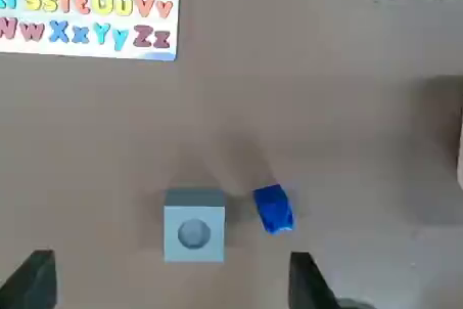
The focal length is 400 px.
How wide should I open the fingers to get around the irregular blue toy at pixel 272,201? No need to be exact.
2 inches
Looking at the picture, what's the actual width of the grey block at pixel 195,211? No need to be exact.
3 inches
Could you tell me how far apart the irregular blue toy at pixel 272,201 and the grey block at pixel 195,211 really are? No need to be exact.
5 inches
